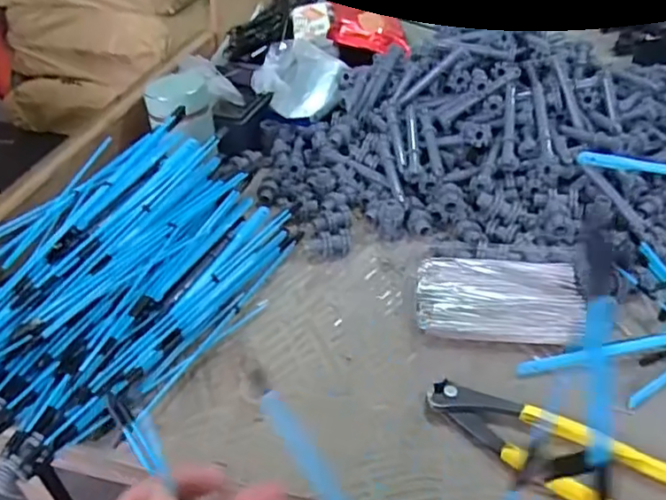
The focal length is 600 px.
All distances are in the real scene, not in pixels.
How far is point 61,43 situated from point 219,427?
1.97m

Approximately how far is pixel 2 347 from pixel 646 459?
423 millimetres

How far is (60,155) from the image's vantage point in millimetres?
525

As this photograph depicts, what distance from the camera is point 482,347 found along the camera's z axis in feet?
1.56

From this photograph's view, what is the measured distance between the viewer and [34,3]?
6.400 feet

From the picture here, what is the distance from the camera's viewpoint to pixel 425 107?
2.089 feet

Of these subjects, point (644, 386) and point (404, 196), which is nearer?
point (644, 386)

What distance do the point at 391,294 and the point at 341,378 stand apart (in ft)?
0.32

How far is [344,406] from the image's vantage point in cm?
43.4

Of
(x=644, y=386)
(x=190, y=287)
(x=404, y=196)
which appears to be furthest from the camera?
(x=404, y=196)

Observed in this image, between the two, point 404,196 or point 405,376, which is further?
point 404,196

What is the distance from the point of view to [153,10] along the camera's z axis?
5.889 ft

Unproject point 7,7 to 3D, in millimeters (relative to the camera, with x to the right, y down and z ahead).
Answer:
(-1073, -799, 1945)

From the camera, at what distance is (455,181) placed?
0.60 metres

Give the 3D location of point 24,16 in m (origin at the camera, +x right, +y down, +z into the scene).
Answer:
(-1.037, -0.784, 1.983)

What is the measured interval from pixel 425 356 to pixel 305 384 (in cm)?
9.4

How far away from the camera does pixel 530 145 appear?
1.970ft

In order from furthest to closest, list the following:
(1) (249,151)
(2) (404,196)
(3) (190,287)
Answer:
(1) (249,151) → (2) (404,196) → (3) (190,287)

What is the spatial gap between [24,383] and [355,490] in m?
0.23

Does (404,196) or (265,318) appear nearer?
(265,318)

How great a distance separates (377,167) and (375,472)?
1.059 feet

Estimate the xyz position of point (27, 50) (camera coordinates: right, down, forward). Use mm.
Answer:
(-1070, -698, 2063)

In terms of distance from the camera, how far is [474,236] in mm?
547
